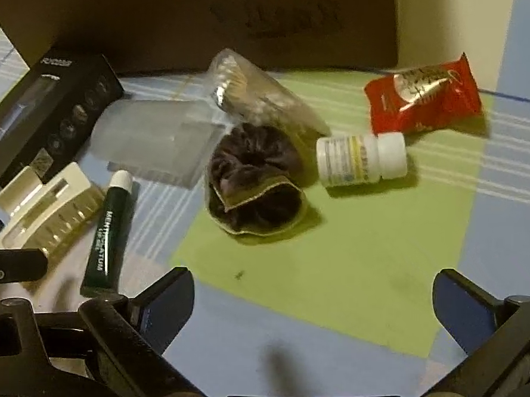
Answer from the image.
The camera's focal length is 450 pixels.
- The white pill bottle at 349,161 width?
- 2.6 cm
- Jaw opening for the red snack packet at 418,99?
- 3.7 cm
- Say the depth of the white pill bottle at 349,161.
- 23.3 cm
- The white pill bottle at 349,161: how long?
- 4.8 cm
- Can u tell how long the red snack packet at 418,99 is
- 6.7 cm
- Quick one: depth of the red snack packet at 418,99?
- 25.1 cm
